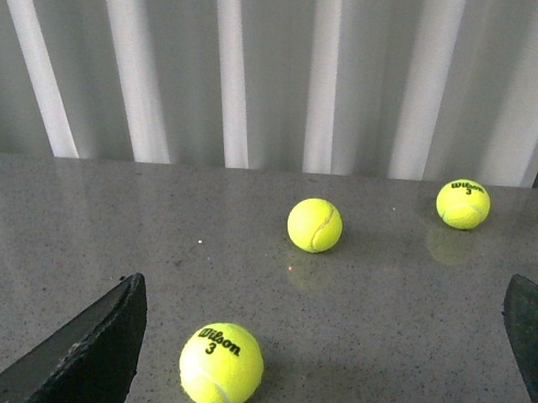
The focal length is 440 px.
(1) Direction to move the ball located at (220, 358) so it's aligned with the gripper (right/left, image frame)?
Solution: right
(2) Would going 6.4 centimetres forward take the gripper's fingertips beyond the ball located at (220, 358)?
Solution: no
